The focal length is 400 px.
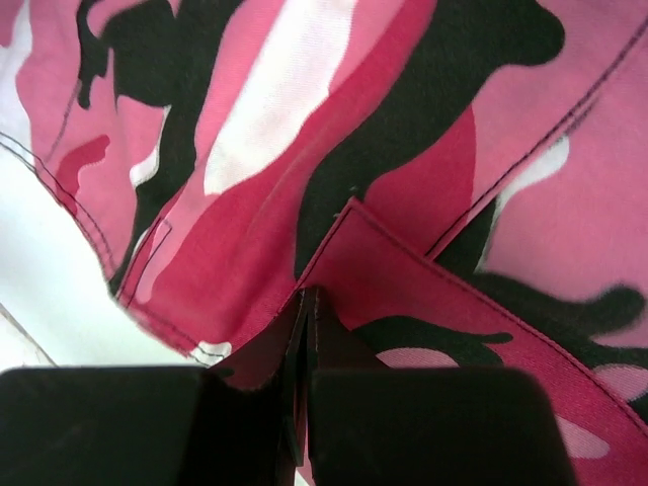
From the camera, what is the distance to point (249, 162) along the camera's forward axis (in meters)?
0.151

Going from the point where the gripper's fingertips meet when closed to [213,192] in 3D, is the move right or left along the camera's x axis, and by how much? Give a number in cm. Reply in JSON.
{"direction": "left", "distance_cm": 4.0}

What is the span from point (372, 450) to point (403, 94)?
0.375 ft

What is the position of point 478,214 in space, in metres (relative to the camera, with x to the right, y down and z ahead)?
(0.045, -0.009, 0.119)

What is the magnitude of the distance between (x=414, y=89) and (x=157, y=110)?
110 mm

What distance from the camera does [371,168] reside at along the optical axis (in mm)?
130

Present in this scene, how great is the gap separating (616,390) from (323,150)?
0.114 m

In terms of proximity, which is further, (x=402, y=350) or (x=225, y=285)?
(x=225, y=285)

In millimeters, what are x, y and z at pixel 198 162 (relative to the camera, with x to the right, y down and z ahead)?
(-51, -34, 162)

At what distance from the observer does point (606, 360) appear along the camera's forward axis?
0.369 feet

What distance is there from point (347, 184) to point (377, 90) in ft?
0.102

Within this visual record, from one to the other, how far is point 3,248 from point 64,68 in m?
0.122

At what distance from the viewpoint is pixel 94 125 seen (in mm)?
189

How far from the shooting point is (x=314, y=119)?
5.46 inches

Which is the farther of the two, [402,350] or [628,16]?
[402,350]

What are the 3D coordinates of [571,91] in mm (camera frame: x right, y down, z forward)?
(65, -41, 104)

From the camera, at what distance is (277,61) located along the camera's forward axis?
141mm

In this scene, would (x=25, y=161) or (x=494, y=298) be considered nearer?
(x=494, y=298)

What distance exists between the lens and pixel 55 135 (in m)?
0.202

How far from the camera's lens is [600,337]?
11.2 centimetres

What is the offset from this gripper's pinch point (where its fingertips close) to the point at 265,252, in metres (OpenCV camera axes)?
(-0.017, -0.017, 0.002)

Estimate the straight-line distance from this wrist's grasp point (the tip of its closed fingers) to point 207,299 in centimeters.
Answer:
4.7

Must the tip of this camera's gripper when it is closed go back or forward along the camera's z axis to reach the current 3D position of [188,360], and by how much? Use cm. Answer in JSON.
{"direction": "forward", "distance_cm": 3.3}

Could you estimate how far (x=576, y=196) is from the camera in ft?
0.354

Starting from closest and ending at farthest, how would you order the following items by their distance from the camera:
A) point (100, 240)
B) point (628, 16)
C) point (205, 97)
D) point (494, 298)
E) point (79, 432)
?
point (79, 432) → point (628, 16) → point (494, 298) → point (205, 97) → point (100, 240)

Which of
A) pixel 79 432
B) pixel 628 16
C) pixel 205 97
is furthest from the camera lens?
pixel 205 97
